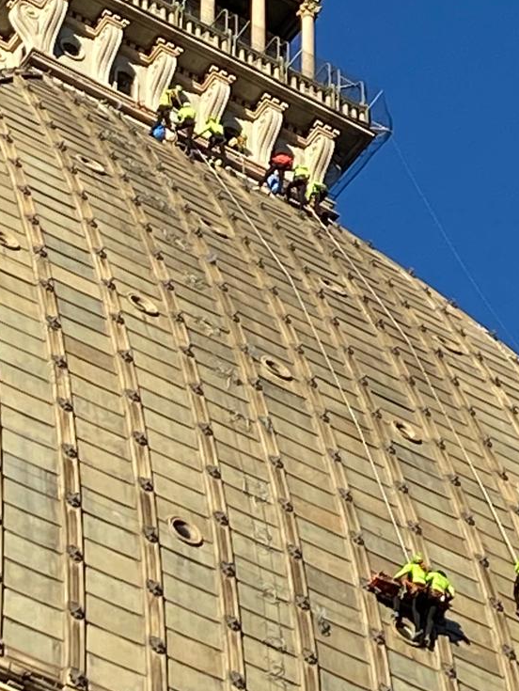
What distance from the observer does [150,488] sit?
57.9m

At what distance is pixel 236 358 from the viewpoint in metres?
65.2

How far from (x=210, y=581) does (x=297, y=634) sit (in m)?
1.77

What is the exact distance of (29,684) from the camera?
49718 millimetres

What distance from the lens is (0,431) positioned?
186 ft

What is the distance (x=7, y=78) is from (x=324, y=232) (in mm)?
8599

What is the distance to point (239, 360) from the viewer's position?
214 ft

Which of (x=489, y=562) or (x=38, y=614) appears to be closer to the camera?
(x=38, y=614)

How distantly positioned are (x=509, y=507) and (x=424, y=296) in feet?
37.3

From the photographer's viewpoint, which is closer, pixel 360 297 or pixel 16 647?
pixel 16 647

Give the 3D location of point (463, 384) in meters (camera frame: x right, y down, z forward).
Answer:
(4.22, 0.80, 72.65)

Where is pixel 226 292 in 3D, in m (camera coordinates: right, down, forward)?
(-0.65, -1.02, 68.08)

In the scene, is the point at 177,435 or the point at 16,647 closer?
the point at 16,647

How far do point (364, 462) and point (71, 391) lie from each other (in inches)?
303

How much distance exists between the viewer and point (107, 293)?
63785 millimetres

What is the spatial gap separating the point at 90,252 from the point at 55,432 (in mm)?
8281

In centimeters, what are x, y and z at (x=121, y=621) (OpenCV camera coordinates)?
(-211, 423, 5388)

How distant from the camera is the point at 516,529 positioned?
2639 inches

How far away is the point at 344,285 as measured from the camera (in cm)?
7436

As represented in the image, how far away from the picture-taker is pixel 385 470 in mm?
65152

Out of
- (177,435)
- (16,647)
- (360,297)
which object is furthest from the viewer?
(360,297)

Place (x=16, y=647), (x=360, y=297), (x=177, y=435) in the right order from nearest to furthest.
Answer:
(x=16, y=647)
(x=177, y=435)
(x=360, y=297)

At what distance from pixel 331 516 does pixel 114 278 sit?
21.1 ft
